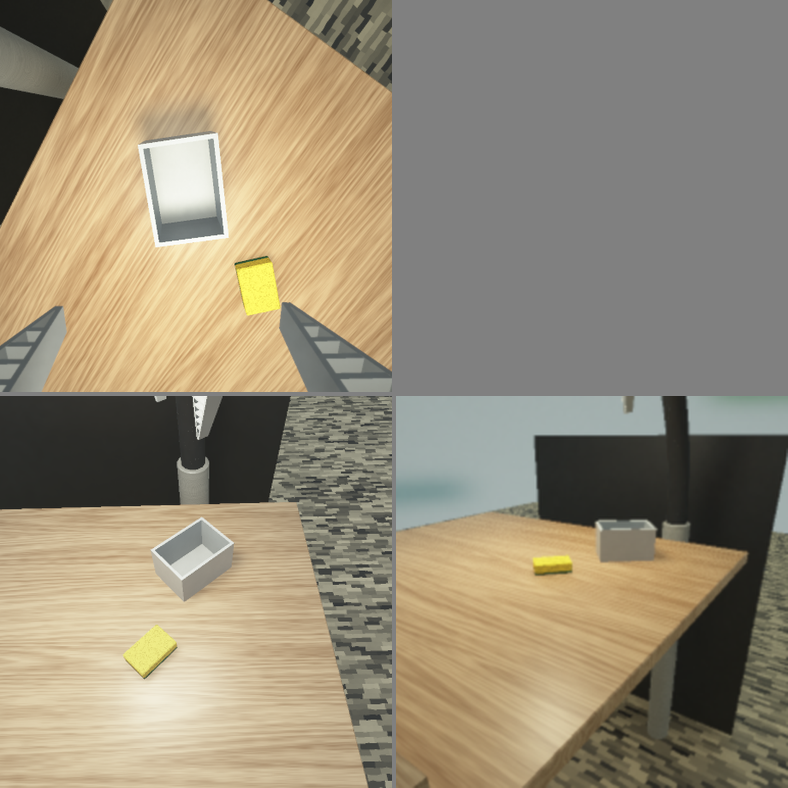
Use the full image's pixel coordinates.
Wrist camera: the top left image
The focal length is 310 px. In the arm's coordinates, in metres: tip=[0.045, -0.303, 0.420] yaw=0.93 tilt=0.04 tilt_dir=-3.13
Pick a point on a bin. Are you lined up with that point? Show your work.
Bin: pixel (184, 189)
Where the gripper would land: (176, 182)
Error right in the image ≈ 0.013 m
Error up in the image ≈ -0.011 m
Image right, in the arm's axes = (cos(yaw), sin(yaw)) = (cos(0.93), sin(0.93)) = (0.598, 0.802)
Image up, in the arm's axes = (-sin(yaw), cos(yaw)) = (-0.802, 0.598)
Move = error right × image right + error up × image up = 0.013 × (0.598, 0.802) + (-0.011) × (-0.802, 0.598) = (0.017, 0.004) m
Target = tip + move = (0.045, -0.303) + (0.017, 0.004) = (0.062, -0.299) m
Distance to move = √(0.017² + 0.004²) = 0.017 m
Lined up (within 0.02 m)? 0.017 < 0.02, so yes
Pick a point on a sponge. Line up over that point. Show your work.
Sponge: pixel (258, 285)
Where the gripper would land: (176, 182)
Error right in the image ≈ 0.130 m
Error up in the image ≈ -0.165 m
Image right, in the arm's axes = (cos(yaw), sin(yaw)) = (cos(0.93), sin(0.93)) = (0.598, 0.802)
Image up, in the arm's axes = (-sin(yaw), cos(yaw)) = (-0.802, 0.598)
Move = error right × image right + error up × image up = 0.130 × (0.598, 0.802) + (-0.165) × (-0.802, 0.598) = (0.210, 0.006) m
Target = tip + move = (0.045, -0.303) + (0.210, 0.006) = (0.255, -0.297) m
Distance to move = √(0.210² + 0.006²) = 0.210 m
Lined up to begin with (within 0.02 m)? 0.210 ≥ 0.02, so no
